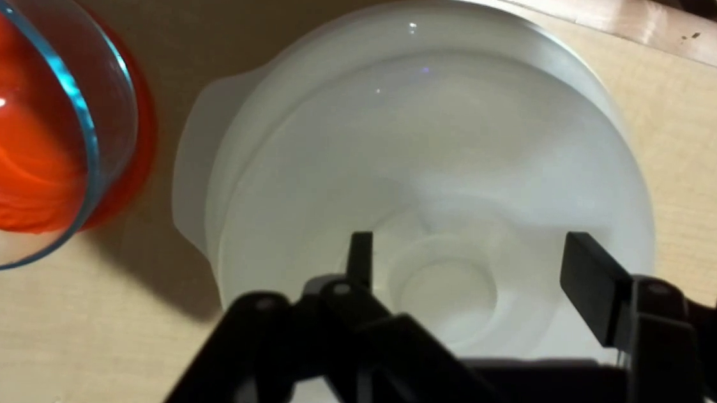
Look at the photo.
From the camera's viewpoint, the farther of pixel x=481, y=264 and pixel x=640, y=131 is pixel x=640, y=131.
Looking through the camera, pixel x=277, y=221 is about 17.8 cm away.
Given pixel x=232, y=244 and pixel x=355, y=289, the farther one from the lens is pixel x=232, y=244.
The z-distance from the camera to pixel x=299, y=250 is 18.1 cm.
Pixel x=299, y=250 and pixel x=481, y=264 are 7.1 cm apart.
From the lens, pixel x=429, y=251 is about 17.9 cm away.
